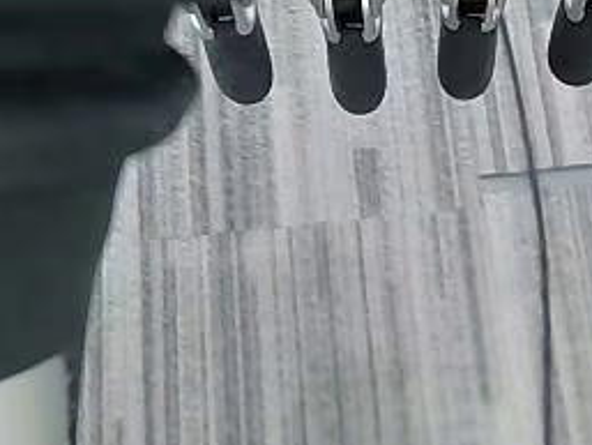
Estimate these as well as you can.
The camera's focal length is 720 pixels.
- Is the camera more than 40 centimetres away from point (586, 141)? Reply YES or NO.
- YES
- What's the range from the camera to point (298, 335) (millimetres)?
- Point (298, 335) sits about 622 millimetres away.
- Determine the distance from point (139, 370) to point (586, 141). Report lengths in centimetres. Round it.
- roughly 45 centimetres
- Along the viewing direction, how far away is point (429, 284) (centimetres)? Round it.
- 63 centimetres.
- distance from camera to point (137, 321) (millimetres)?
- About 636 millimetres from the camera.
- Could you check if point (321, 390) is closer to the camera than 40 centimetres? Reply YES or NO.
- NO
